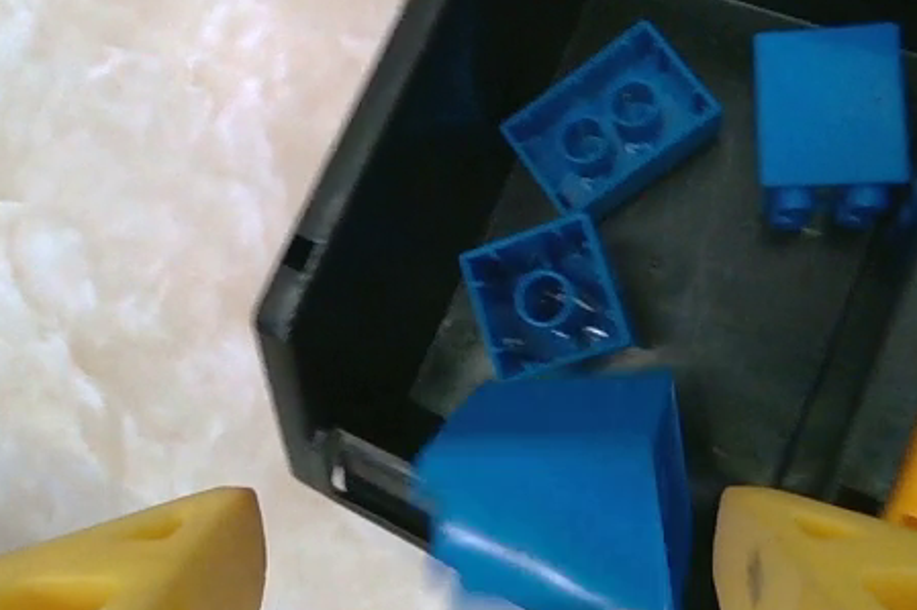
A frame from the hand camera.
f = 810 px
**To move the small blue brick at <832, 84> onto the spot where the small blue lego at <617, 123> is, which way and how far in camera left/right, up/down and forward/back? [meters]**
Left by 0.046 metres, then down by 0.007 metres, then forward by 0.020 metres.

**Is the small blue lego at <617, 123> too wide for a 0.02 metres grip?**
Yes.

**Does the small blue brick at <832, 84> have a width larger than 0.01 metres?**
Yes.

